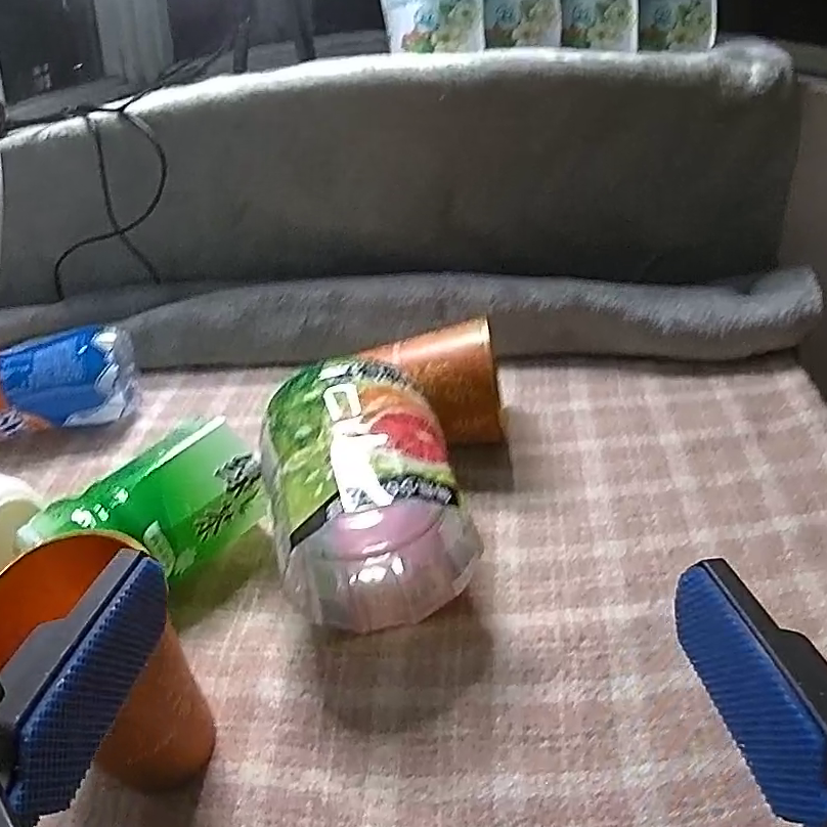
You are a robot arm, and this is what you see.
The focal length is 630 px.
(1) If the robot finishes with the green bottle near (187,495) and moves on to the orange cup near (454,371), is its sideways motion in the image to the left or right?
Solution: Right
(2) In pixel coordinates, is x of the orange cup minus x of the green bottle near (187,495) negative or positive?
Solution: Positive
